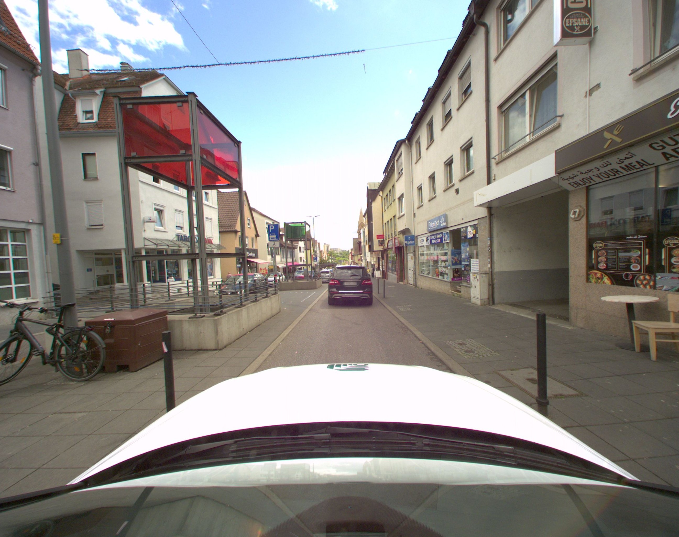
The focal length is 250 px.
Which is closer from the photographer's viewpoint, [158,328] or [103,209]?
[158,328]

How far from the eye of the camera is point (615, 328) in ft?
14.8

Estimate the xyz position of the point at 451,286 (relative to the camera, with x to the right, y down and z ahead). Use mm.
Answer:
(4825, 883, 11417)

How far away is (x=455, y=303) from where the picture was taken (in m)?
9.21

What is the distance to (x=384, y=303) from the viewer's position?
10904 mm

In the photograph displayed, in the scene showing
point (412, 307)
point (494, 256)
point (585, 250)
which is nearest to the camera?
point (585, 250)

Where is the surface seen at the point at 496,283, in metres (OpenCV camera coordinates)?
(4.88, 0.51, 8.13)

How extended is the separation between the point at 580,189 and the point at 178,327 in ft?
27.2

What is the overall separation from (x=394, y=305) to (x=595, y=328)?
5998 mm

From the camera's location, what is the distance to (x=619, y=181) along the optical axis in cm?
441

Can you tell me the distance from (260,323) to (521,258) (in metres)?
8.24

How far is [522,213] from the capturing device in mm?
8024

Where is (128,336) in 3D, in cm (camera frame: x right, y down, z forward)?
(-330, 104, 388)

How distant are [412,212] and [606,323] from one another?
13.0m

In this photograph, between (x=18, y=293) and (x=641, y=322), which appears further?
(x=18, y=293)

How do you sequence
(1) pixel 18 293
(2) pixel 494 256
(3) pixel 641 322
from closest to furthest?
(3) pixel 641 322 → (2) pixel 494 256 → (1) pixel 18 293

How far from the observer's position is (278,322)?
7.30m

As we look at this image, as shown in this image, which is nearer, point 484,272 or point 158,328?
point 158,328

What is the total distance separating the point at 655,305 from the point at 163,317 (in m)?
7.93

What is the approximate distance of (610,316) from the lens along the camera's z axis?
15.1 ft

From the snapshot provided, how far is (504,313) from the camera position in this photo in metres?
6.99

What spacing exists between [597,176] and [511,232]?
3.57 metres

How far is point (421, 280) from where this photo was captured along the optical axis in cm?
1568
